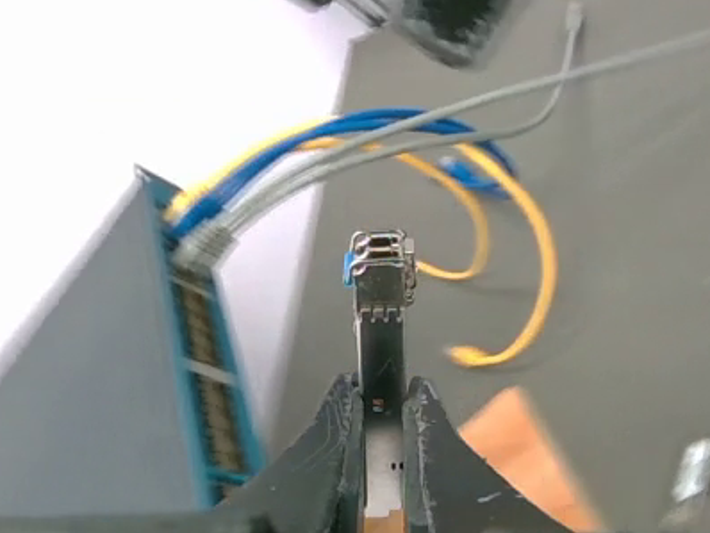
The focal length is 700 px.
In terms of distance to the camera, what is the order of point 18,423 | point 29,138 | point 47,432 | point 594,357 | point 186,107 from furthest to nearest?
point 186,107
point 29,138
point 594,357
point 18,423
point 47,432

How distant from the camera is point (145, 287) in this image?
0.389 meters

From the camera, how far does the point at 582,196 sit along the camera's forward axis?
55.9 cm

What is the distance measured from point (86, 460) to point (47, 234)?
1.081 ft

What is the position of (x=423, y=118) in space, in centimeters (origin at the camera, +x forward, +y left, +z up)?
(41.7, -4.1, 8.7)

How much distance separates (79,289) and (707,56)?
18.87 inches

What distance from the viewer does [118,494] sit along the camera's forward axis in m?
0.325

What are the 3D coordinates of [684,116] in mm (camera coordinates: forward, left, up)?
(515, -246, 112)

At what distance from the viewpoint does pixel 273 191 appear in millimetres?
397

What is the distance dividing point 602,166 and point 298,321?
0.373 meters

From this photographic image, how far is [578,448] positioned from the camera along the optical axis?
486 mm

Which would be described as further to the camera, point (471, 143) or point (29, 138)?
point (29, 138)

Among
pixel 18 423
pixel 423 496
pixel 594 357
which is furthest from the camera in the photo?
pixel 594 357

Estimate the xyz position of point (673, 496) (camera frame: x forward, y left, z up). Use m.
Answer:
(0.429, -0.204, -0.147)

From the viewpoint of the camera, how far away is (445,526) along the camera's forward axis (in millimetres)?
72

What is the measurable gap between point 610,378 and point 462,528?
1.486ft

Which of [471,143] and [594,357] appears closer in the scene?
[471,143]

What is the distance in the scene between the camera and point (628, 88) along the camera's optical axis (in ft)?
1.838

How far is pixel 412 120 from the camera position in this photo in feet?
1.358

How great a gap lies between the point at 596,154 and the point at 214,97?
1.333 ft

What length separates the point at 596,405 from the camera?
48.8 cm

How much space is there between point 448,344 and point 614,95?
0.249 metres

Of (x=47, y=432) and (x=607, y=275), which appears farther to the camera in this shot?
(x=607, y=275)
